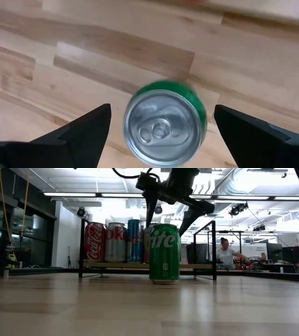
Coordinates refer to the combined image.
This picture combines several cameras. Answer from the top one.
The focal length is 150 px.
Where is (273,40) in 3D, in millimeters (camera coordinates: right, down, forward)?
(152, -55, 189)

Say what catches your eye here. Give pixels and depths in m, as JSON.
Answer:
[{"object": "green Sprite can", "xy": [164, 123], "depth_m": 0.106}]

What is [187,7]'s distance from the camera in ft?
0.687

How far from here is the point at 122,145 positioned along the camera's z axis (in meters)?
0.249

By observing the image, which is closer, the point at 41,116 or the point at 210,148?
the point at 210,148

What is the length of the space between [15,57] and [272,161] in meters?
0.398

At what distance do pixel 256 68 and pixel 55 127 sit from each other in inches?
13.42

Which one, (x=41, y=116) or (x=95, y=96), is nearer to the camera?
(x=95, y=96)

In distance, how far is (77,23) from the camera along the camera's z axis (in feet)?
0.828

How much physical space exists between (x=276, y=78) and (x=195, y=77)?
100mm

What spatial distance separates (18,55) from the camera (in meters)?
0.288

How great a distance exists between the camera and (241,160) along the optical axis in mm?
80

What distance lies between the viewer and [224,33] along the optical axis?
20.1 centimetres

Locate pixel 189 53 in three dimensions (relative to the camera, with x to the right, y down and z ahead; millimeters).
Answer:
(52, -44, 214)

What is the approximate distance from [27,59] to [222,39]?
34.1cm

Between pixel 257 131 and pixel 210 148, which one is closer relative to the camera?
pixel 257 131

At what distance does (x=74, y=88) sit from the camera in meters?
0.264

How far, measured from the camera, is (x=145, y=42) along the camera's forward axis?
0.745ft
